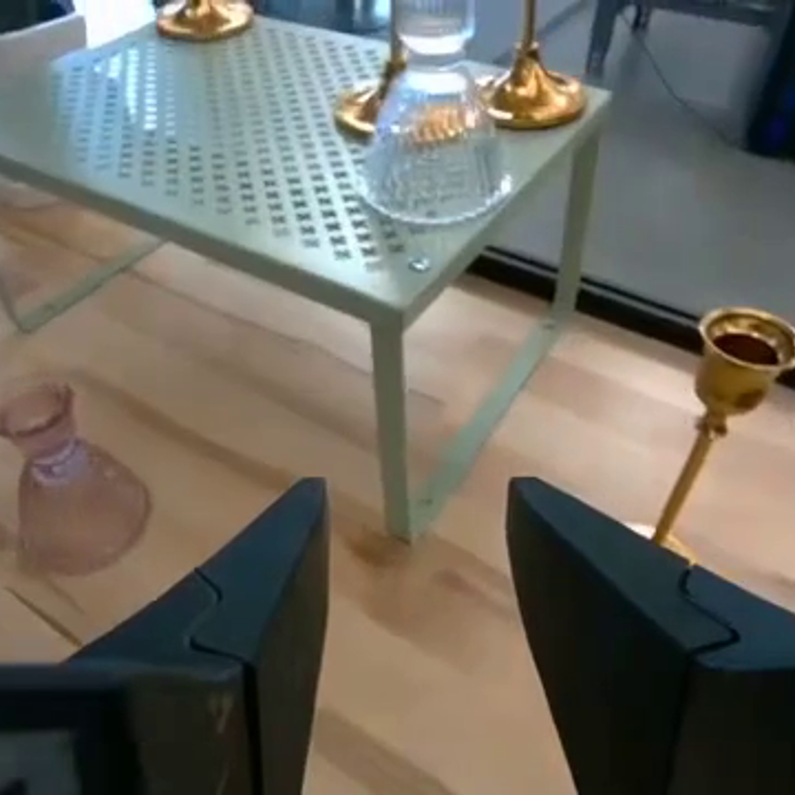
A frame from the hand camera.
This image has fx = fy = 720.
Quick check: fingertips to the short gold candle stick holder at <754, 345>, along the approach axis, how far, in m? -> 0.142 m.
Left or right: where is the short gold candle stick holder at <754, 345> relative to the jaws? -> Right.
